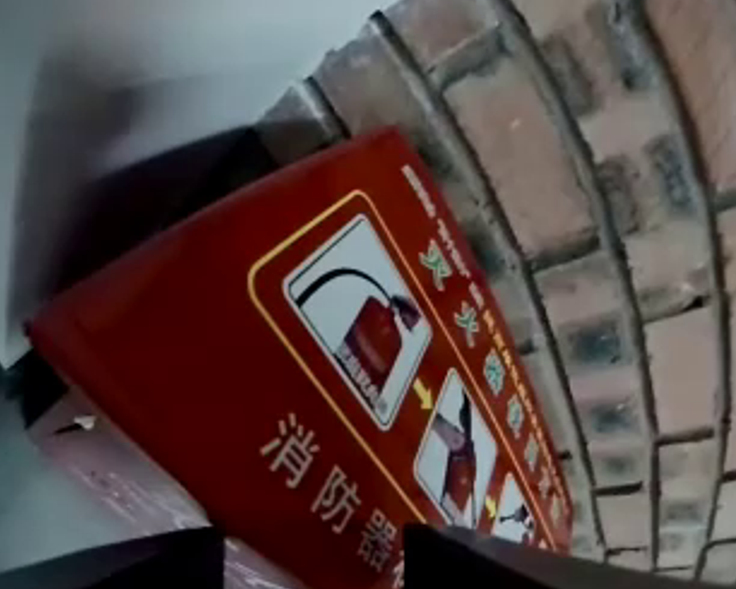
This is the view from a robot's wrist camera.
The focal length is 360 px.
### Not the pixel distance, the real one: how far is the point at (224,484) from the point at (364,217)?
approx. 112 mm

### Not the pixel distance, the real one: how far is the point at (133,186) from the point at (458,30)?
approx. 220 mm

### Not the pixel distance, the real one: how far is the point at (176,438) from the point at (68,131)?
approx. 146 mm

